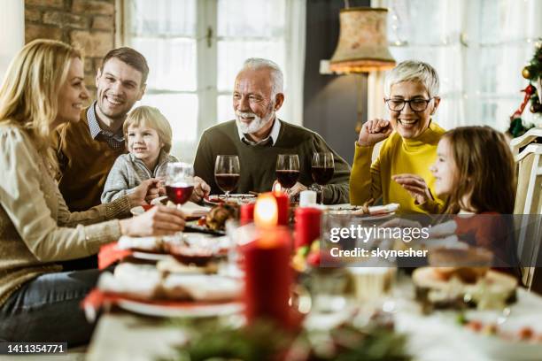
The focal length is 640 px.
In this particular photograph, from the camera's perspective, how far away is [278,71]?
306 centimetres

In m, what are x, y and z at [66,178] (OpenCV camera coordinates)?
(-0.88, -0.01, 2.76)

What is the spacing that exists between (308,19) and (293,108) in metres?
0.81

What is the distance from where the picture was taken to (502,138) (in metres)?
1.77

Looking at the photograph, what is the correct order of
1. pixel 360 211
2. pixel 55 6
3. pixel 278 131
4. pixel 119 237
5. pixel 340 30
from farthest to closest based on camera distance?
1. pixel 340 30
2. pixel 55 6
3. pixel 278 131
4. pixel 360 211
5. pixel 119 237

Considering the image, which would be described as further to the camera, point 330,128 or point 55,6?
point 330,128

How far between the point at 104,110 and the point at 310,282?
201cm

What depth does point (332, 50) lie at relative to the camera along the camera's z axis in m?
5.71

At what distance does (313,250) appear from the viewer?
1289mm

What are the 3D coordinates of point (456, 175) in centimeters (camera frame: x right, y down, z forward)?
(50, -1, 174)

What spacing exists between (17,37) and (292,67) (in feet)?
7.72

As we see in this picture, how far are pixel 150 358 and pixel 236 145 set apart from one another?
89.8 inches

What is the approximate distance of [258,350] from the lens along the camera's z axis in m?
0.75

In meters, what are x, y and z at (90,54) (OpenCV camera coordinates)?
(-1.35, -0.94, 4.77)

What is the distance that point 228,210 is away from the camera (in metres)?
1.81

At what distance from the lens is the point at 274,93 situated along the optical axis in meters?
3.04

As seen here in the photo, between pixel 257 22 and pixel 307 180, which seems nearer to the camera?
pixel 307 180

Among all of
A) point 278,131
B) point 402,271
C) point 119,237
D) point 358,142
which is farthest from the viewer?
point 278,131

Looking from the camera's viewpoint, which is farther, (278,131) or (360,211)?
(278,131)

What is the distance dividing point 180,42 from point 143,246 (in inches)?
171

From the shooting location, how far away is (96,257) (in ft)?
7.88

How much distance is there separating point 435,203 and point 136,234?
106 cm

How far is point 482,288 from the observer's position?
1.03 m
